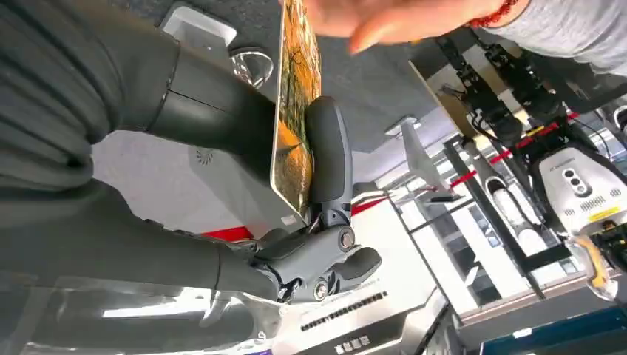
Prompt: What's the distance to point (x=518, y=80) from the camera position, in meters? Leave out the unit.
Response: 1.587

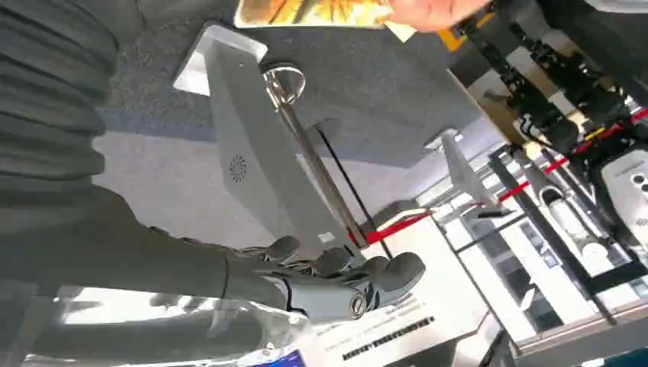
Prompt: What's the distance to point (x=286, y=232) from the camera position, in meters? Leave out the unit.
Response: 0.994

